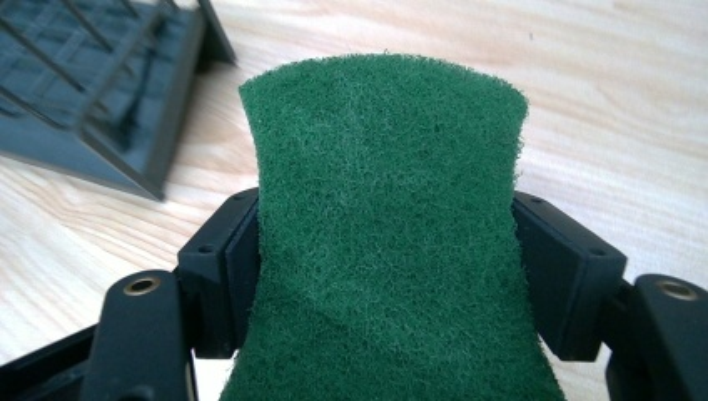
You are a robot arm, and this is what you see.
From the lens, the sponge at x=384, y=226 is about 0.08 meters away.
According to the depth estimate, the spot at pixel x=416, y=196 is 0.08 meters from the camera.
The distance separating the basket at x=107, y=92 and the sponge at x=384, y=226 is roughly 0.13 meters.
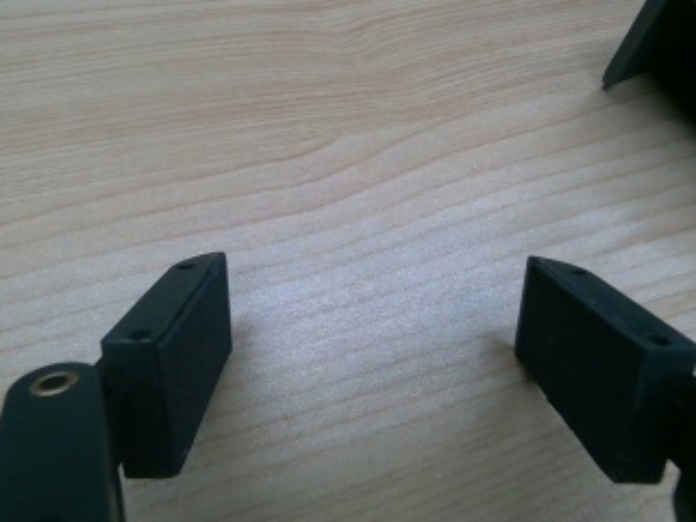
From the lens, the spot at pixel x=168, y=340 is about 0.06 meters away.
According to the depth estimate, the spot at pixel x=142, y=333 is 0.06 meters from the camera.
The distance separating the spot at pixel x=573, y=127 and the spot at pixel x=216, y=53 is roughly 0.12 meters.
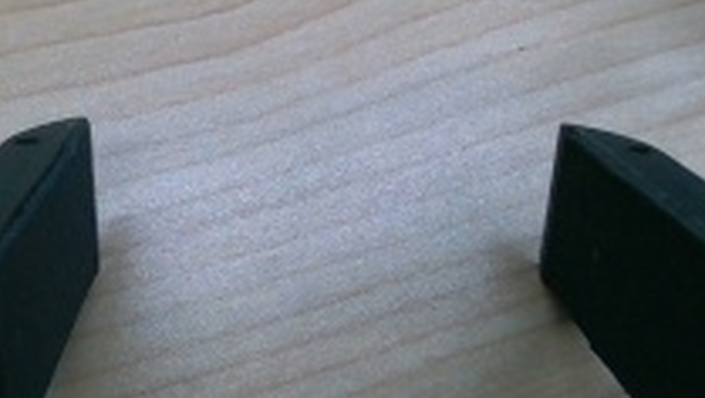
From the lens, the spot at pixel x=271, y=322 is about 0.11 meters away.
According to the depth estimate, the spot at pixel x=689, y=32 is 0.14 meters from the camera.
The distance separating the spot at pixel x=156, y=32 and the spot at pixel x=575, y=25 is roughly 0.07 meters.
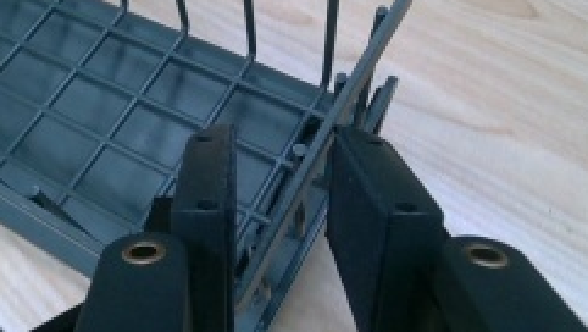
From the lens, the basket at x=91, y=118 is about 0.21 meters away.
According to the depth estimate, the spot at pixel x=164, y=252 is 0.07 meters from the camera.
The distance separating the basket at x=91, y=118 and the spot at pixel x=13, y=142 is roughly 0.03 meters.
